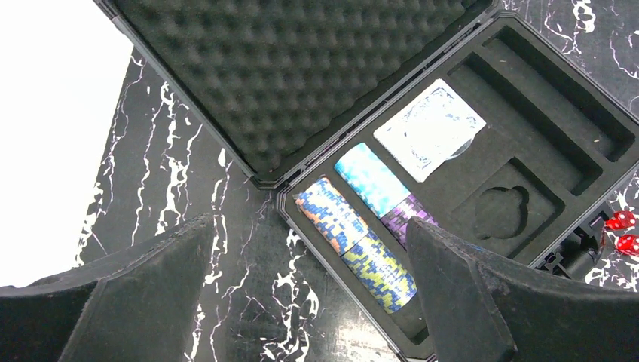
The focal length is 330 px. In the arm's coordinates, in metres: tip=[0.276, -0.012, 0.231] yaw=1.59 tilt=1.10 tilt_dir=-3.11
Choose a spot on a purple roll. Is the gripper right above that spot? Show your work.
Purple roll: pixel (398, 225)
Going straight down, the gripper lands at: (316, 241)
Gap right in the picture ≈ 0.075 m
Gap up in the picture ≈ 0.014 m
Picture right, in the arm's axes = (cos(yaw), sin(yaw)) = (cos(1.59), sin(1.59)) = (-0.019, 1.000)
Picture up, in the arm's axes = (-sin(yaw), cos(yaw)) = (-1.000, -0.019)
Move = gap right × picture right + gap up × picture up = 0.075 × (-0.019, 1.000) + 0.014 × (-1.000, -0.019) = (-0.015, 0.075) m
Target = tip + move = (0.276, -0.012) + (-0.015, 0.075) = (0.261, 0.063) m
Length of the move = √((-0.015)² + 0.075²) = 0.076 m
Lined up (within 0.02 m)? 0.076 ≥ 0.02, so no
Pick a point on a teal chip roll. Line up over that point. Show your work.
Teal chip roll: pixel (362, 170)
Going straight down, the gripper lands at: (316, 241)
Gap right in the picture ≈ 0.044 m
Gap up in the picture ≈ 0.066 m
Picture right, in the arm's axes = (cos(yaw), sin(yaw)) = (cos(1.59), sin(1.59)) = (-0.019, 1.000)
Picture up, in the arm's axes = (-sin(yaw), cos(yaw)) = (-1.000, -0.019)
Move = gap right × picture right + gap up × picture up = 0.044 × (-0.019, 1.000) + 0.066 × (-1.000, -0.019) = (-0.067, 0.043) m
Target = tip + move = (0.276, -0.012) + (-0.067, 0.043) = (0.209, 0.031) m
Length of the move = √((-0.067)² + 0.043²) = 0.080 m
Lined up to begin with (within 0.02 m)? 0.080 ≥ 0.02, so no
